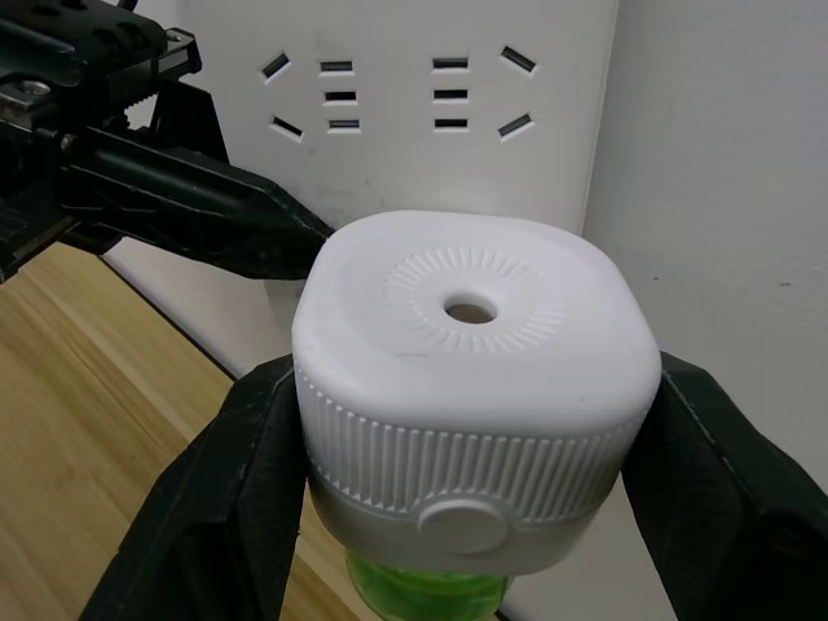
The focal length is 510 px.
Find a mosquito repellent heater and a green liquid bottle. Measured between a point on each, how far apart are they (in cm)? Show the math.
Mosquito repellent heater: pixel (474, 388), depth ≈ 6.7 cm
Green liquid bottle: pixel (421, 598), depth ≈ 10.2 cm
Difference across the image ≈ 4.8 cm
Depth difference = 10.2 - 6.7 = 3.5 cm
Total distance = √(difference across the image² + depth difference²) = √(4.8² + 3.5²) = 5.9 cm
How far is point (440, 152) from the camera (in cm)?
11.0
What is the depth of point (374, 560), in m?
0.085
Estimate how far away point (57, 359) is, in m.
0.379
